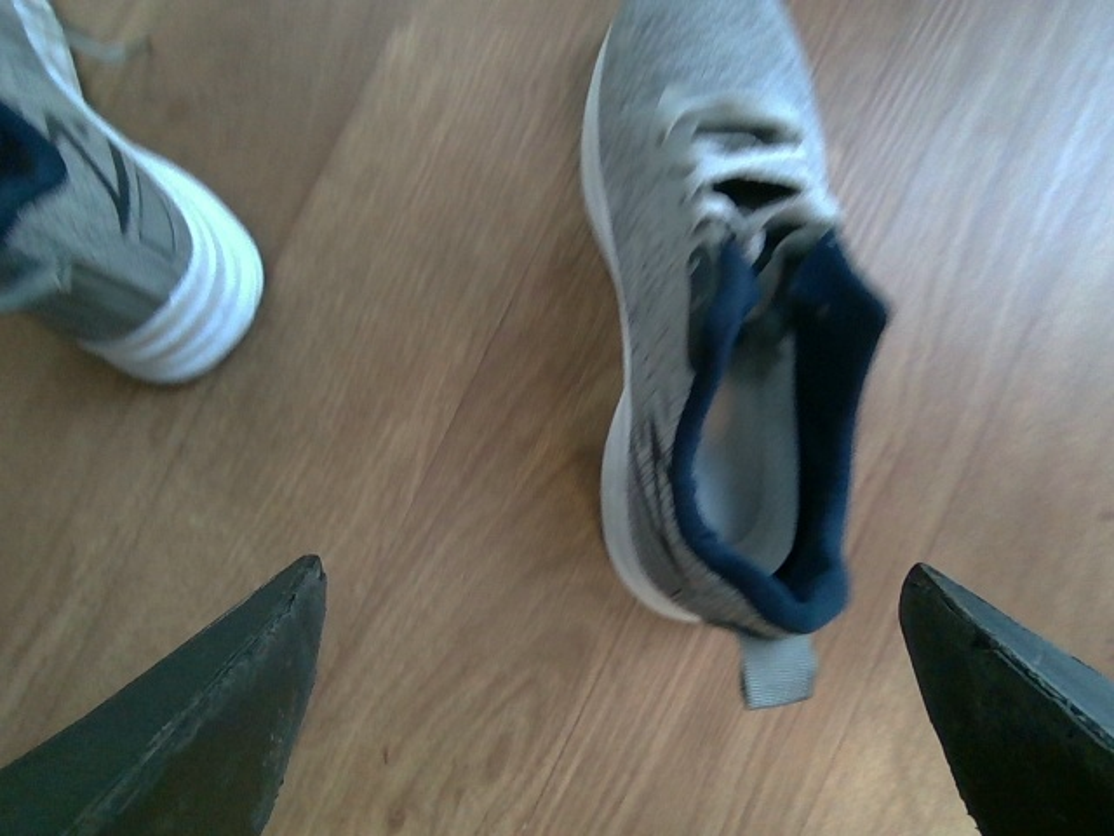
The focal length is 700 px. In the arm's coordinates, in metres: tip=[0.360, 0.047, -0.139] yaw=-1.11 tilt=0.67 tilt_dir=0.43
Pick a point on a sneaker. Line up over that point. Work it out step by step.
Sneaker: pixel (752, 431)
Going straight down, the gripper lands at: (559, 545)
Gap right in the image ≈ 0.064 m
Gap up in the image ≈ 0.041 m
Image right, in the arm's axes = (cos(yaw), sin(yaw)) = (cos(-1.11), sin(-1.11)) = (0.445, -0.896)
Image up, in the arm's axes = (-sin(yaw), cos(yaw)) = (0.896, 0.445)
Move = gap right * image right + gap up * image up = 0.064 * (0.445, -0.896) + 0.041 * (0.896, 0.445) = (0.065, -0.039) m
Goal = tip + move = (0.360, 0.047) + (0.065, -0.039) = (0.425, 0.008) m
Distance to move = sqrt(0.065^2 + (-0.039)^2) = 0.076 m
Lined up before moving (within 0.02 m)? 0.076 >= 0.02, so no
